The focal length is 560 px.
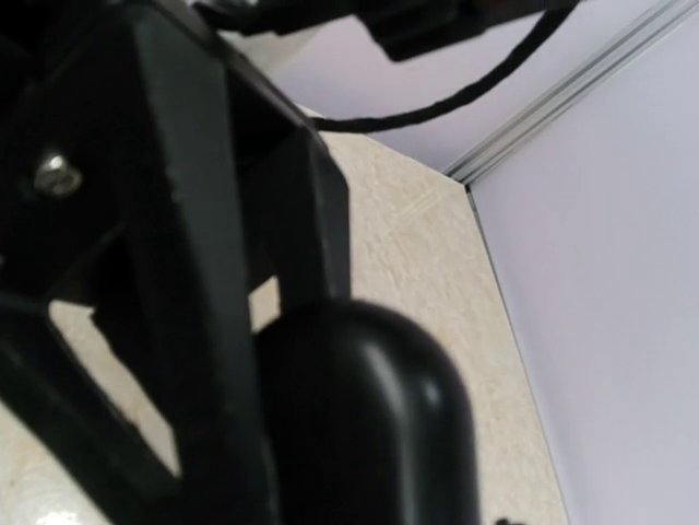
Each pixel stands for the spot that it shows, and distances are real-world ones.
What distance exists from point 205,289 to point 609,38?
842mm

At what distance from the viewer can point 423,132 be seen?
0.845 metres

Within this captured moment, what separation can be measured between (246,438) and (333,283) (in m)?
0.041

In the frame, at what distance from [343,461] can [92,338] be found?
1.121 feet

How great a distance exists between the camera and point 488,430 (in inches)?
23.61

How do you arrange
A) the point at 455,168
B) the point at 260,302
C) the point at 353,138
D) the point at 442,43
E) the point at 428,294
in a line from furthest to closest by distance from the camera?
the point at 455,168
the point at 353,138
the point at 428,294
the point at 260,302
the point at 442,43

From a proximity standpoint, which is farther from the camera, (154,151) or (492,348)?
(492,348)

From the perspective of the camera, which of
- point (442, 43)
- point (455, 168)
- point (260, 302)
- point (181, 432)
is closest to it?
point (181, 432)

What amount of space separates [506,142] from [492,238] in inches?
6.11

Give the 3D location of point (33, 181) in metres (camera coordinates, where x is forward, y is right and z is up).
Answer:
(0.073, -0.045, 0.012)

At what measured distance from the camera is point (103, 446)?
0.246 feet

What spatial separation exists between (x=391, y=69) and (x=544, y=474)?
553 millimetres

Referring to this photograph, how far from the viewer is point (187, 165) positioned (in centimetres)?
7.1

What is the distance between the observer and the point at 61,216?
7.9 centimetres

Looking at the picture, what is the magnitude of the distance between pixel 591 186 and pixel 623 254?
0.114 metres

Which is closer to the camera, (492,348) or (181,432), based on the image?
(181,432)

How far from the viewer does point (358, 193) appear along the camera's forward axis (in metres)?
0.668

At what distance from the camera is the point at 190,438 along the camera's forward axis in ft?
0.218

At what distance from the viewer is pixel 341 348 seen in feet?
0.236

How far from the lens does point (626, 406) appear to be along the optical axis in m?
0.634

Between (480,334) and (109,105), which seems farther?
(480,334)

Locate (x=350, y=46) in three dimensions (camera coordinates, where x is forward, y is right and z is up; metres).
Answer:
(0.680, 0.008, 0.274)

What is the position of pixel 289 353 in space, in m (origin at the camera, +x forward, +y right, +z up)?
(0.074, -0.007, -0.012)
